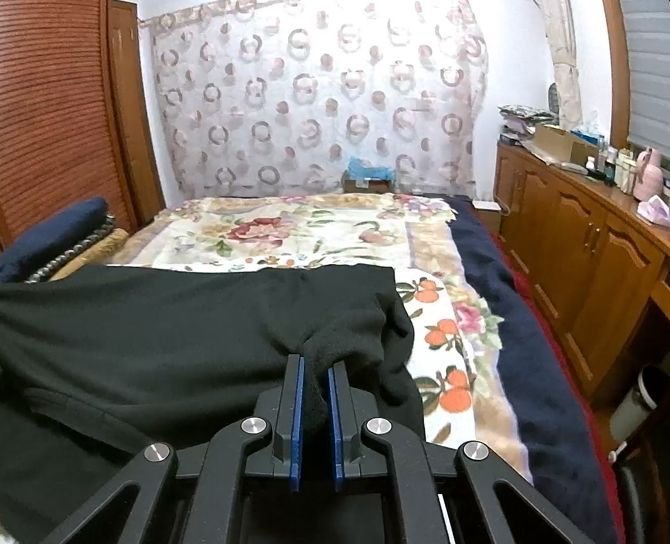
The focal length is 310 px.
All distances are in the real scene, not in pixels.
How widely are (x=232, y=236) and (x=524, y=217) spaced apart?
5.098 feet

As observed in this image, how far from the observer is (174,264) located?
1.074 m

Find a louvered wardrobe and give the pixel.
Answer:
(36, 117)

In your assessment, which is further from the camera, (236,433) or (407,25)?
(407,25)

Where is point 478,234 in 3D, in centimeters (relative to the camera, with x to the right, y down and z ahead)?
(58.5, -15.7, 123.6)

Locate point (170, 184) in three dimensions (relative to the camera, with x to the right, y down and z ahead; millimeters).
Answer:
(-1263, -698, 2247)

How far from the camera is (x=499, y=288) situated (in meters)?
0.897

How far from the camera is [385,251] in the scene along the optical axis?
44.90 inches

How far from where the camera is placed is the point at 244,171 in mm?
2225

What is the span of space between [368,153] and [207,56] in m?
1.336

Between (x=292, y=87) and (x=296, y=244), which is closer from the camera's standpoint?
(x=296, y=244)

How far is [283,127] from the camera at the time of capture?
6.701ft

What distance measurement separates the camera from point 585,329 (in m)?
1.063

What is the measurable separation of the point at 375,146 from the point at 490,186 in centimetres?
84.2

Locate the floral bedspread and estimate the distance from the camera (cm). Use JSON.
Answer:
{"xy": [297, 239], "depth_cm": 123.3}

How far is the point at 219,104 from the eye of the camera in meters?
1.968

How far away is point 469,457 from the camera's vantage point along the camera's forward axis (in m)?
0.065

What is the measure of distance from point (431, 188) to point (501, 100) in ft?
2.679

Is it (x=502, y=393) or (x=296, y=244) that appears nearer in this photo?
(x=502, y=393)
